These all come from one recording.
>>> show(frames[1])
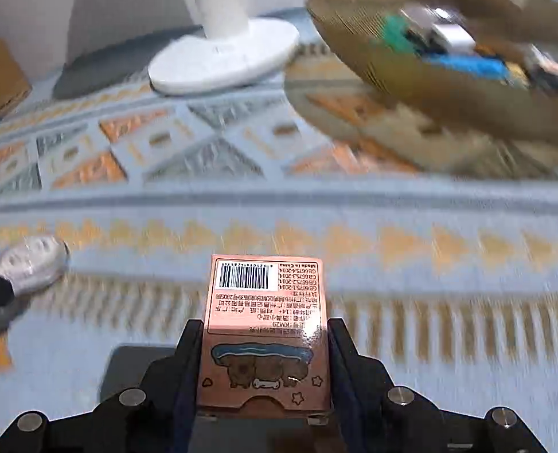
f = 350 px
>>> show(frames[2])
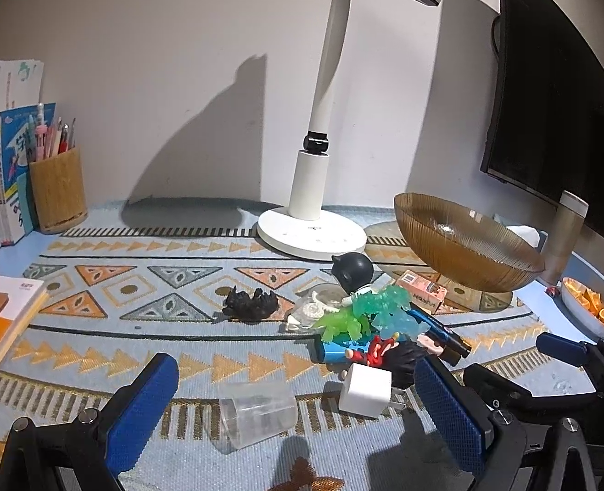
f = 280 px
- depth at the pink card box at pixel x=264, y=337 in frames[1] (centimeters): 10.4
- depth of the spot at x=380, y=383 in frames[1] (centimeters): 8.1
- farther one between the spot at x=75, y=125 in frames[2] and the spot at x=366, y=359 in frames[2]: spot at x=75, y=125 in frames[2]
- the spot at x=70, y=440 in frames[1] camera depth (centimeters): 5.9
